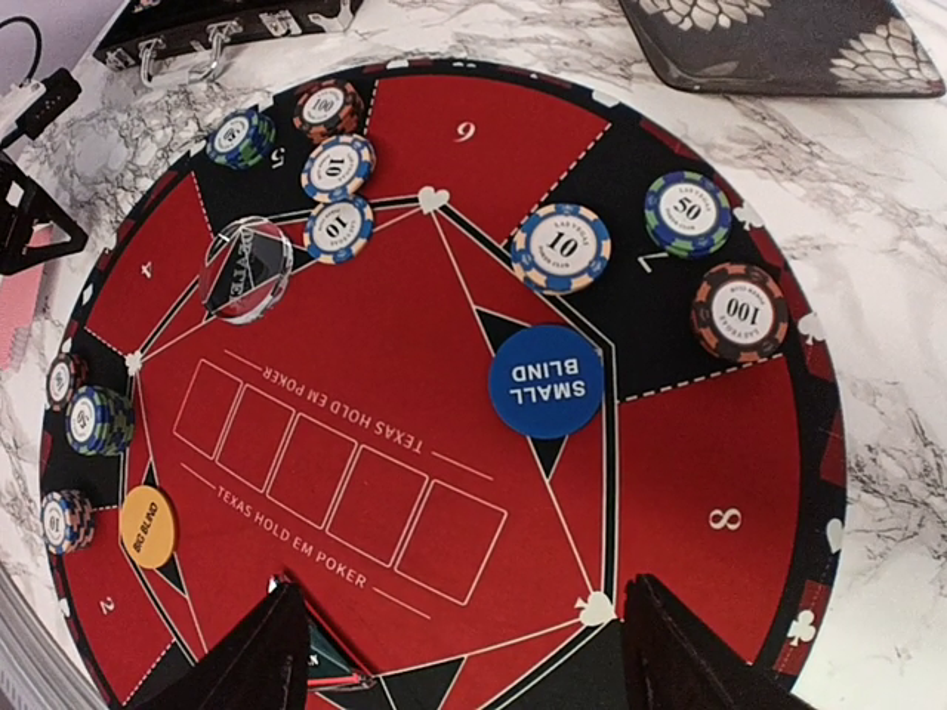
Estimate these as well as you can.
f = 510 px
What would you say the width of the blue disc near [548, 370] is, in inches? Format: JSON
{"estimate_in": 1.9}
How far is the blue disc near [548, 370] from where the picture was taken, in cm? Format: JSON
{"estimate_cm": 21.1}
